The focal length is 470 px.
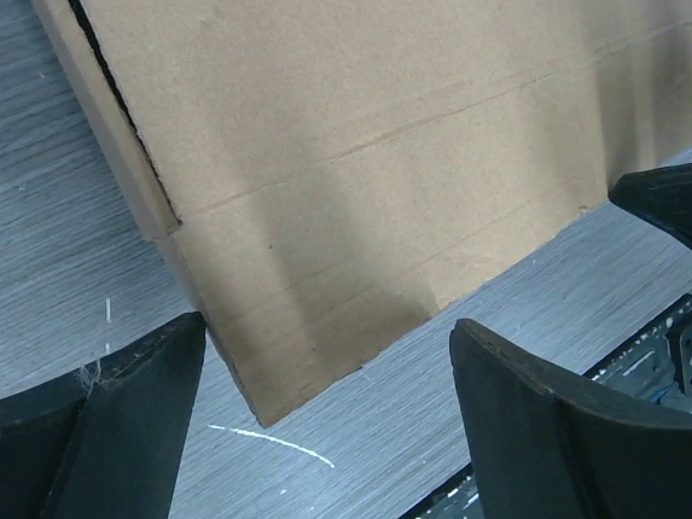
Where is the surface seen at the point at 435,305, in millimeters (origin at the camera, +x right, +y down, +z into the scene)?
(30, 16, 162)

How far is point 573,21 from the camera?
0.595ft

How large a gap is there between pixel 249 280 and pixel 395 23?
3.54 inches

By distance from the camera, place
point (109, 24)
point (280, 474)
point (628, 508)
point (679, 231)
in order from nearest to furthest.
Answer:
point (628, 508) → point (109, 24) → point (679, 231) → point (280, 474)

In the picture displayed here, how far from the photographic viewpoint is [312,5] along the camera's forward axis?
13.3 centimetres

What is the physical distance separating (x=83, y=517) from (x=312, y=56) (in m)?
0.12

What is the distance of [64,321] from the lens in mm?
189

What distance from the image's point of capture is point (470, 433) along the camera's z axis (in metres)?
0.13

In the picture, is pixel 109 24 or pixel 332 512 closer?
pixel 109 24

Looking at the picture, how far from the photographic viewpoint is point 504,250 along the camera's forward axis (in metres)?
0.18

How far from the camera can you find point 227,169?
125mm

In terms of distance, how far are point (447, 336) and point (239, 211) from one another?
0.629 feet

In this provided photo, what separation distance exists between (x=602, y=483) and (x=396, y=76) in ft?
0.40

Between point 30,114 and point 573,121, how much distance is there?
208mm

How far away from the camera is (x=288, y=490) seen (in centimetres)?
25.3

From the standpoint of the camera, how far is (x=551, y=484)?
0.08m

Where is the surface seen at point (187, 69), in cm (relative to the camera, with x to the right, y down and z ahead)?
(-4.0, -4.8, 11.8)

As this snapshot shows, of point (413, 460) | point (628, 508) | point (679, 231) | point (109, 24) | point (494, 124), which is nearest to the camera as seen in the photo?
point (628, 508)

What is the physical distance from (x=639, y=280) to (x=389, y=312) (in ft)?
0.99

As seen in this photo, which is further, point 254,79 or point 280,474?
point 280,474

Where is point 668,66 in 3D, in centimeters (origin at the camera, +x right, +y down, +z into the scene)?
(14.4, -8.6, 21.5)

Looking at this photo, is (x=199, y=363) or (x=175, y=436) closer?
(x=175, y=436)

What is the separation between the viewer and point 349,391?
0.854 feet
